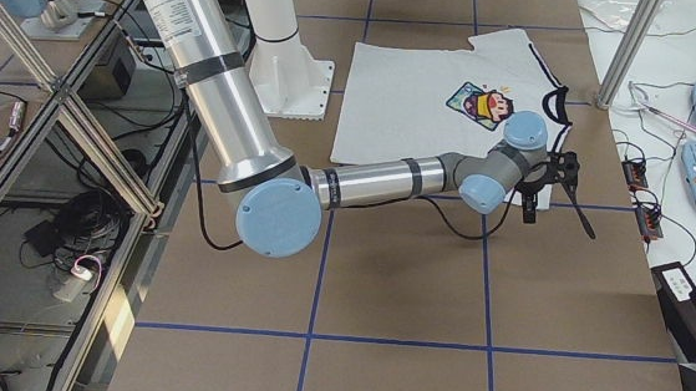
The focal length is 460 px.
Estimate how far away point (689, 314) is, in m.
1.09
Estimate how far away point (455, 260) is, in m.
1.14
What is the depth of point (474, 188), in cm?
80.8
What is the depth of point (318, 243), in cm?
115.8
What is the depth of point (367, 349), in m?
1.01
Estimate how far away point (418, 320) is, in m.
1.04
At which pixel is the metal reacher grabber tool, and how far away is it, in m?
(639, 97), 1.621 m
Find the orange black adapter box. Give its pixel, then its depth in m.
(634, 171), 1.384 m
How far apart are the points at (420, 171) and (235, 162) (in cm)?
37.3
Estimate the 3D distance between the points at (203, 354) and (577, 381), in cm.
80.3
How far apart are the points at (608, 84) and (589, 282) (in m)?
0.64
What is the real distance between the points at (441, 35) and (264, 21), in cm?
68.5
